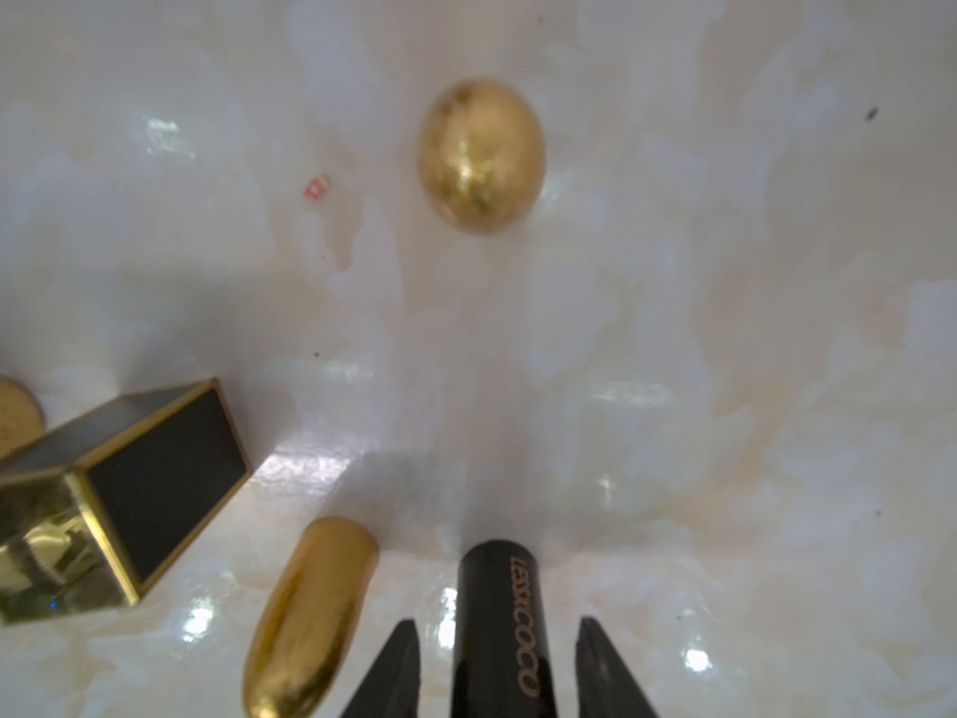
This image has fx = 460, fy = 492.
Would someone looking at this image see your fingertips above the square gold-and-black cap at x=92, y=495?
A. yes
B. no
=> B
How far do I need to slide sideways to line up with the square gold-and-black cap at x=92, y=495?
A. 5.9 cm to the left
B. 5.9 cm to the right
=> A
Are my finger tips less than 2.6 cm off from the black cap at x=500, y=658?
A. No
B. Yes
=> B
